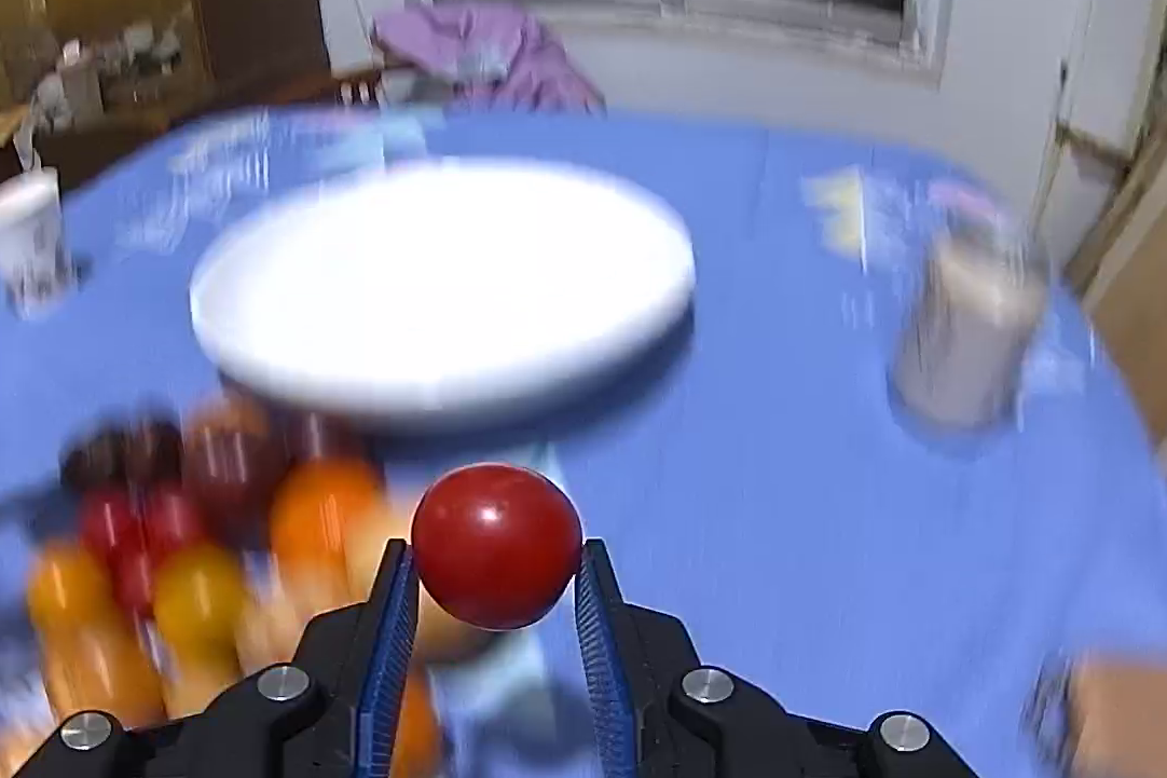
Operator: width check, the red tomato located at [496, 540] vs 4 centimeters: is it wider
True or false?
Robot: False.
